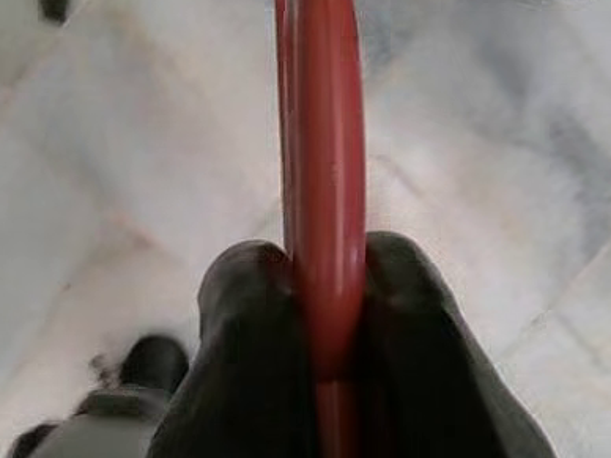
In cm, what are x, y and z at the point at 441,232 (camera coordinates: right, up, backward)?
(13.4, -0.4, -65.5)

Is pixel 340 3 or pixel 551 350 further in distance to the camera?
pixel 551 350

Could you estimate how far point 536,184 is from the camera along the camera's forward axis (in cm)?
67.0

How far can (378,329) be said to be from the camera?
2.77 inches

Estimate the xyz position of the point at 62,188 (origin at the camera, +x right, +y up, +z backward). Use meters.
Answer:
(-0.237, 0.040, -0.606)

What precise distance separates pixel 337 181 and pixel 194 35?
595mm

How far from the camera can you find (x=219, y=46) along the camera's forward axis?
63.0 cm

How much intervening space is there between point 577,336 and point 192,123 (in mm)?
442

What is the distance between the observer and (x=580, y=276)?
67.5 cm

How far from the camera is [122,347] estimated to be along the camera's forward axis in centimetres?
60.7

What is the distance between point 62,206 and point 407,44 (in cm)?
37.3

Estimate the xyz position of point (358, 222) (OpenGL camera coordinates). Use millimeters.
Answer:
(6, 1, -74)

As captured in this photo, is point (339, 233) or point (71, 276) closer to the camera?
point (339, 233)

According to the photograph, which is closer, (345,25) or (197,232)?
(345,25)

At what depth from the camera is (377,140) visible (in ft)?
2.126

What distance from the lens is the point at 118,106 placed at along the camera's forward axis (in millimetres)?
615

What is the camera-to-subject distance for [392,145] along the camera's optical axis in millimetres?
649

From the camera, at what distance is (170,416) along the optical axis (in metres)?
0.062

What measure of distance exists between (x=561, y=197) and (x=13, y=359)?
570mm

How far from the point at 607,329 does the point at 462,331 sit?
67.7cm

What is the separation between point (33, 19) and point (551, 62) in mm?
510
